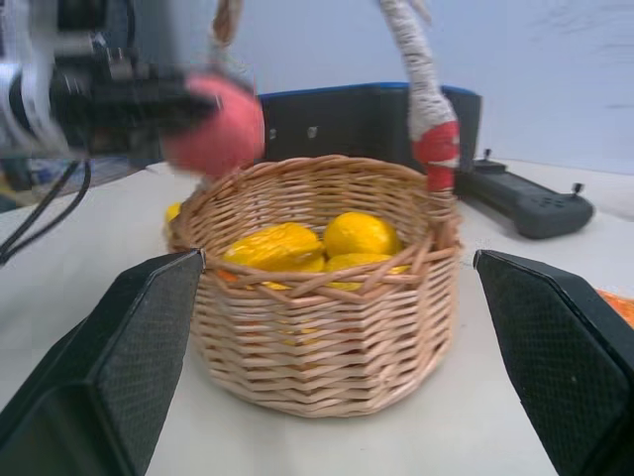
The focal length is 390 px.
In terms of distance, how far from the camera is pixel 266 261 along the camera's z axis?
0.317m

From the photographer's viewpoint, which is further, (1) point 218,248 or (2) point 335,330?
(1) point 218,248

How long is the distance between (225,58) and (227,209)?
11.7 cm

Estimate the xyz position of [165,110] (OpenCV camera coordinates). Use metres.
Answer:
(-0.076, -0.065, 0.204)

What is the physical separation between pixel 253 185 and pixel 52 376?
30.2 centimetres

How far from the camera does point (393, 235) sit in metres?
0.343

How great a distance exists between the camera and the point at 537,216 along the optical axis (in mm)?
428

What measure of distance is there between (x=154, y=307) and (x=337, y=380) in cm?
16.6

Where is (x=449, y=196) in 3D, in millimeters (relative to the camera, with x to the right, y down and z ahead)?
(75, -22, 217)

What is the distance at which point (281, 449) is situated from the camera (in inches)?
8.19

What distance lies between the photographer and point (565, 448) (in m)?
0.065

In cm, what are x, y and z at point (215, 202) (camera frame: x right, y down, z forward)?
(-7.9, -2.7, 32.0)

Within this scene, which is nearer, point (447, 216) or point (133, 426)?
point (133, 426)

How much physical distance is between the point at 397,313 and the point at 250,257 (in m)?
0.146

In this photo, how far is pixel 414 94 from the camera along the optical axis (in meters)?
0.207

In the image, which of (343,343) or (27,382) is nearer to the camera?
(27,382)

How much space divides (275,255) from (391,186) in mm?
121

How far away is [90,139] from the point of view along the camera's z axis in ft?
0.707

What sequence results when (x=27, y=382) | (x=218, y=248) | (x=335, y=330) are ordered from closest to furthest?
(x=27, y=382), (x=335, y=330), (x=218, y=248)

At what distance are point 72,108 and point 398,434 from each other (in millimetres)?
247

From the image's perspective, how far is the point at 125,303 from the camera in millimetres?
66

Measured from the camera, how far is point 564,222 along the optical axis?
440 mm

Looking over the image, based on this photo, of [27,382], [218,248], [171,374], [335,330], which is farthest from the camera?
[218,248]
